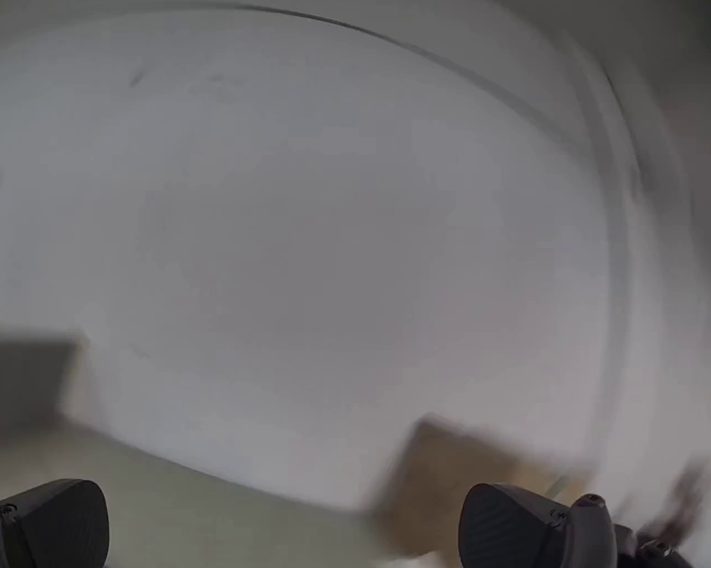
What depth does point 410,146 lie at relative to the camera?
1.62 metres

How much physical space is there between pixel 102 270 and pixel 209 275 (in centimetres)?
48.9

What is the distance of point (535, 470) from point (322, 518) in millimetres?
806

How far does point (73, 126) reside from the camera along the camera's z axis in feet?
3.70

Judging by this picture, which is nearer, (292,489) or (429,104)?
(292,489)

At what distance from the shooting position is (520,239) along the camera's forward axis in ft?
5.62

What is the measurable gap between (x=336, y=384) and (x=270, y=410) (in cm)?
29.0

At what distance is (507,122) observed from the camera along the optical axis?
6.319 feet

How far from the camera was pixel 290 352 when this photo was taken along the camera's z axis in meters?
1.21

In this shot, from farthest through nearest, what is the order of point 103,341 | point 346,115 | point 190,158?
point 346,115 > point 190,158 > point 103,341

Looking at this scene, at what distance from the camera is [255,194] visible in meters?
1.32

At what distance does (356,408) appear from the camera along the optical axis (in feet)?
4.09

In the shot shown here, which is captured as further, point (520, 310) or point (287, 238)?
point (520, 310)

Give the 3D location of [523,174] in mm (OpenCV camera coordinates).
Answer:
(1109, -733, 1841)

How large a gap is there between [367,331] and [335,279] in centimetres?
25.5

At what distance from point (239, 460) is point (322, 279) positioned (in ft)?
2.71

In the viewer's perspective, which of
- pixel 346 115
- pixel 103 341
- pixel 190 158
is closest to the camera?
pixel 103 341

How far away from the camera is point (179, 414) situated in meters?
1.02

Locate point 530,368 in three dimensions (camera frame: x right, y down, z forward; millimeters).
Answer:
(992, 424, 1569)

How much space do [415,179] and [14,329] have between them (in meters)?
2.10

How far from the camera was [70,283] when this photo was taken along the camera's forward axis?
0.97 metres

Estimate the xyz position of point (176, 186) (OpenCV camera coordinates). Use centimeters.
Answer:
(-77.1, -47.0, 122.2)

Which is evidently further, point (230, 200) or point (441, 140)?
point (441, 140)
